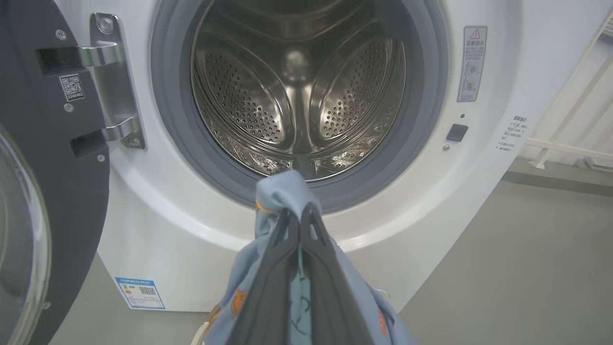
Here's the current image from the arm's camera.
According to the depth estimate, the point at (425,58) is 24.3 centimeters from the camera.
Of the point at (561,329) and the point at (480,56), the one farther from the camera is the point at (561,329).
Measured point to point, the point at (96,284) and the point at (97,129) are 47.2 centimeters apart.
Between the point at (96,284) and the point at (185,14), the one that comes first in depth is the point at (185,14).
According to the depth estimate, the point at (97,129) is 20.8 centimeters from the camera.
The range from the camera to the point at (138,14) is 19.4 centimeters.
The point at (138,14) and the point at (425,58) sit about 26.9 centimeters from each other.
